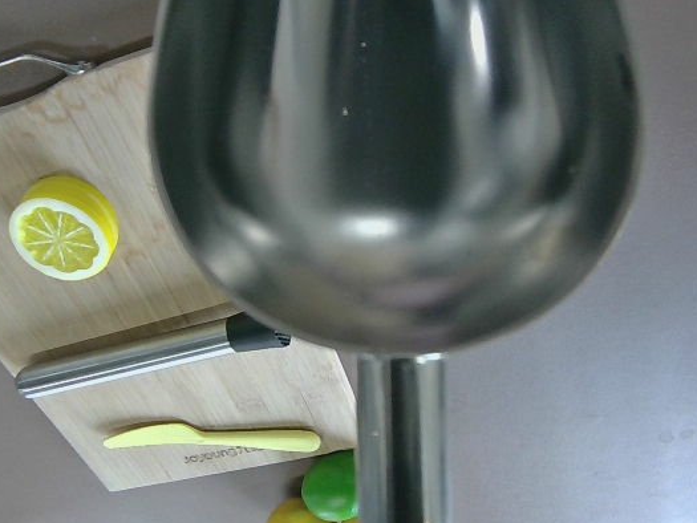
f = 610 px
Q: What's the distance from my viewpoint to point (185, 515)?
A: About 0.571 m.
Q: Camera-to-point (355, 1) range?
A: About 0.124 m.
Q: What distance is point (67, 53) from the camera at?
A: About 0.343 m.
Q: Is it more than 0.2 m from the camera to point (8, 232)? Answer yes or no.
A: Yes.
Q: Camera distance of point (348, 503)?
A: About 0.478 m.
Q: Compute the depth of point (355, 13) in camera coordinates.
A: About 0.124 m.
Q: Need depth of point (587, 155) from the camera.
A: About 0.136 m.
